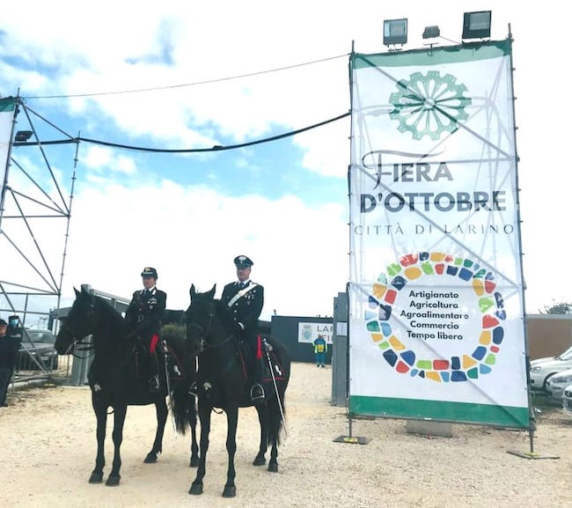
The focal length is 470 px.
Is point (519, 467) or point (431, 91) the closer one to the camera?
point (519, 467)

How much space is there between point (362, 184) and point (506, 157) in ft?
7.58

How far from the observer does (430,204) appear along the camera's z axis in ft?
25.1

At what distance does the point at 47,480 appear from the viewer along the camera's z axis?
523 centimetres

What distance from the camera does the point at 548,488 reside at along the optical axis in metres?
5.54

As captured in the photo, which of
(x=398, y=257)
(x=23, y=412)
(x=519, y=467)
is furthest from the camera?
(x=23, y=412)

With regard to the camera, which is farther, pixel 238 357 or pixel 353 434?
pixel 353 434

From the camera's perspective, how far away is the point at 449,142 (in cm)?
779

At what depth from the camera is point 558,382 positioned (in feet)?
38.5

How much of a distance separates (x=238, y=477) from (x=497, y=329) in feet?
14.4

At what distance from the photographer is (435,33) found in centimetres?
798

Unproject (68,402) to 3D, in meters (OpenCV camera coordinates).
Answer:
(-4.85, 3.31, 10.45)

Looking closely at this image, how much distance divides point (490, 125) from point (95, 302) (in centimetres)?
654

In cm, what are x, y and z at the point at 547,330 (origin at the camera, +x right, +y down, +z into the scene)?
(1121, 328, 2009)

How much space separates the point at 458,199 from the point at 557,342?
15835mm

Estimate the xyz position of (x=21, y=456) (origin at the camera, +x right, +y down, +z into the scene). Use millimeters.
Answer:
(-3482, 2665, 6176)

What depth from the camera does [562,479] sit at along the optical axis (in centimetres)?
591

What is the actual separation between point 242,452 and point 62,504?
8.90 feet

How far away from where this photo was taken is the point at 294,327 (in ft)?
91.9

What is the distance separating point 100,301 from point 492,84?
22.5 feet

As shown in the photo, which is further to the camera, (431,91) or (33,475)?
(431,91)

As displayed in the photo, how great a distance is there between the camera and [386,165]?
791cm

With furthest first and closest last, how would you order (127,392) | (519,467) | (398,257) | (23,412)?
1. (23,412)
2. (398,257)
3. (519,467)
4. (127,392)
